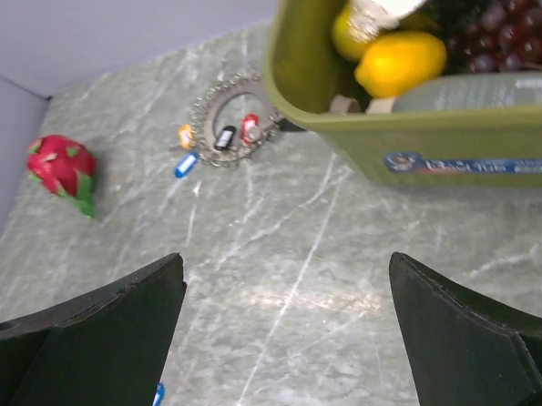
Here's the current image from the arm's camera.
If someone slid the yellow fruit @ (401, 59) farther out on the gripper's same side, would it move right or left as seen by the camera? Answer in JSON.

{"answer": "right"}

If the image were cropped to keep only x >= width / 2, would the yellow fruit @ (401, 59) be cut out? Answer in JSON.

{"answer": "no"}

